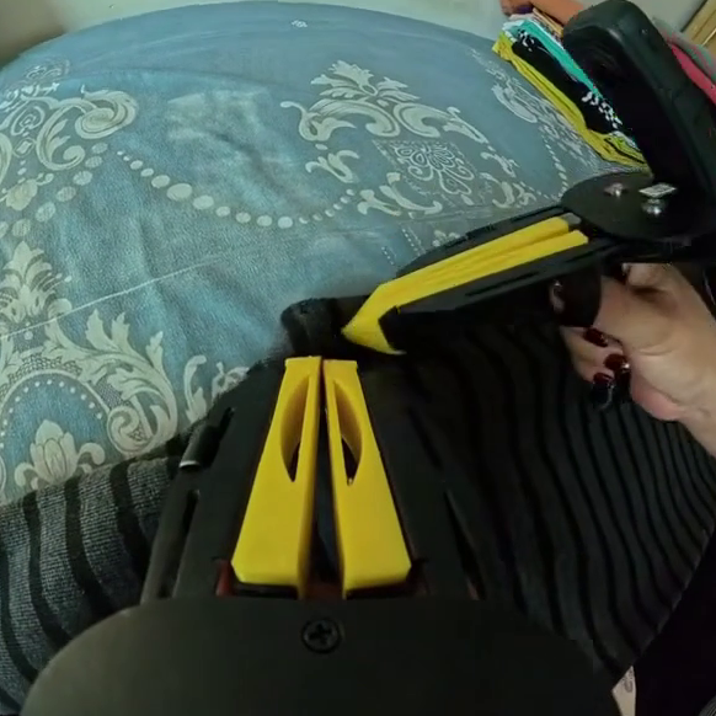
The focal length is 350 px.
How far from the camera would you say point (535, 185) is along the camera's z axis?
45.0cm

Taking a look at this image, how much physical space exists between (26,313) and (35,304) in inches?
0.41

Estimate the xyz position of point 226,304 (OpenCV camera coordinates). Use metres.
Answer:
(-0.099, -0.042, 0.249)

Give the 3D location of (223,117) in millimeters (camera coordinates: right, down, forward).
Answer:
(-144, -274, 318)

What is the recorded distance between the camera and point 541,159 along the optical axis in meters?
0.49

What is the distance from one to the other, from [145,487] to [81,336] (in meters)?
0.14

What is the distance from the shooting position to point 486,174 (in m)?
0.42

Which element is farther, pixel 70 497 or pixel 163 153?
pixel 163 153

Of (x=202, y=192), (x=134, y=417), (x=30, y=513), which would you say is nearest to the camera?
(x=30, y=513)

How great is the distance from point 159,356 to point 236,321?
6.3 centimetres

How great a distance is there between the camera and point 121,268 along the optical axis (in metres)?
0.23

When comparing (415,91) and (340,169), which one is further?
(415,91)

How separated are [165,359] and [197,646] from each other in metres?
0.22

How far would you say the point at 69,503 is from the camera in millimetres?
131

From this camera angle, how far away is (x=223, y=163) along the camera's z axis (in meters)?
0.30

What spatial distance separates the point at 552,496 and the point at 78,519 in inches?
12.65

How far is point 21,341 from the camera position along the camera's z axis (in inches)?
7.37

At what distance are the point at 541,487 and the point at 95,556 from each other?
298 mm

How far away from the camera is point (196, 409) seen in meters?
0.22

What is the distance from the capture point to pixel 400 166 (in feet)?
1.20

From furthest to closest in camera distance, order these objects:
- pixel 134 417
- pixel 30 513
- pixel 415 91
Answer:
pixel 415 91 → pixel 134 417 → pixel 30 513

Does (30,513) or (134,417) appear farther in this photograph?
(134,417)

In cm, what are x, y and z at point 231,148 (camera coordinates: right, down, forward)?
(-12.4, -21.8, 30.5)
